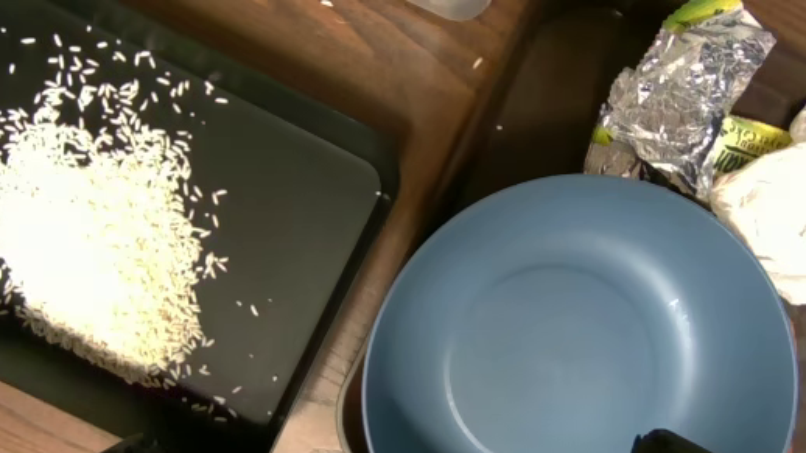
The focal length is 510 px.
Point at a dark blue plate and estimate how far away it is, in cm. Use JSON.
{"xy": [579, 343], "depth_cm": 27.8}
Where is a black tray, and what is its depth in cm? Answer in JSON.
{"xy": [316, 204], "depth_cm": 27.4}
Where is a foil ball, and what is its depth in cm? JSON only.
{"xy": [672, 94], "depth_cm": 23.7}
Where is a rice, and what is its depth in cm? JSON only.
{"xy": [83, 234], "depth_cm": 27.4}
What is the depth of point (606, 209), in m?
0.245
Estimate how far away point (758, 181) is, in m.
0.245
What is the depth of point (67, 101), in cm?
26.9
